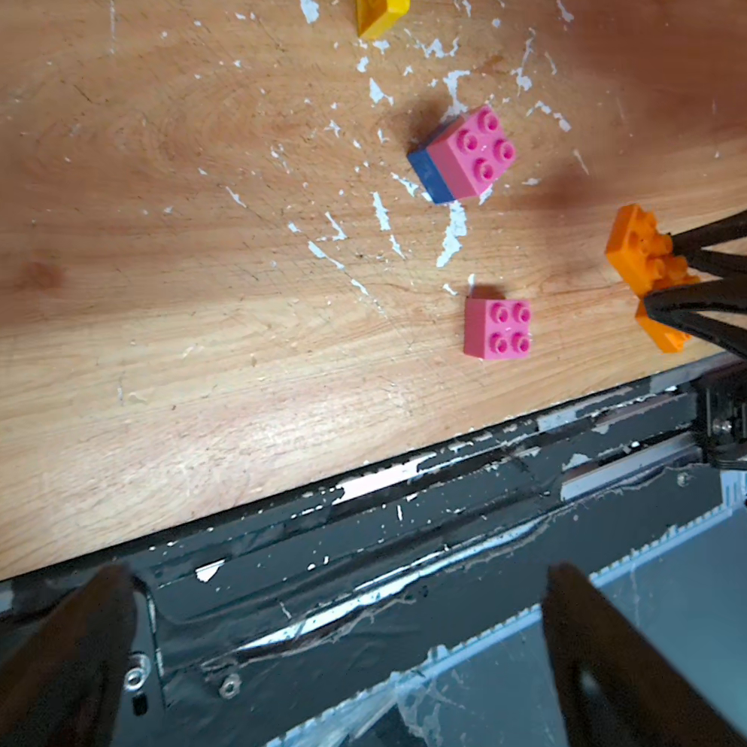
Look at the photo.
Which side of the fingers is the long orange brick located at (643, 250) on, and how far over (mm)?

Should be 164 millimetres right.

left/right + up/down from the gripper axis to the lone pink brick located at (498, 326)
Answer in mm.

You'd move 93 millimetres right and 52 millimetres down.

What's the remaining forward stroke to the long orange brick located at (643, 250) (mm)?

About 188 millimetres along the axis.

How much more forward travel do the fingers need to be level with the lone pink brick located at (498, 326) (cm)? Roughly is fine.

Looks like 19 centimetres.

